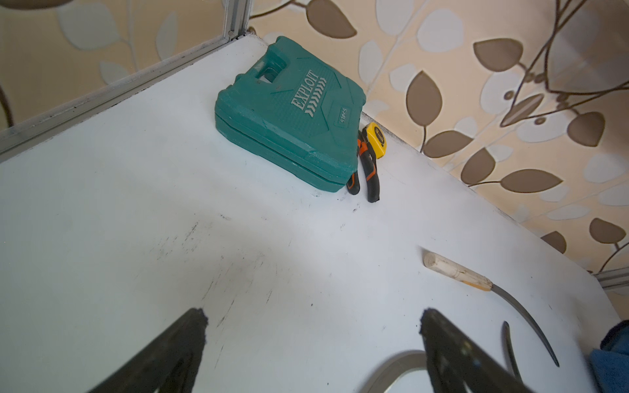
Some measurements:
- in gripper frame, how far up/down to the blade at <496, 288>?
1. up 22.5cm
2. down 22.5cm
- 2
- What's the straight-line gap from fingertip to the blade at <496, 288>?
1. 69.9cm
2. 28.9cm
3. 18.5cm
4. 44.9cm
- 4
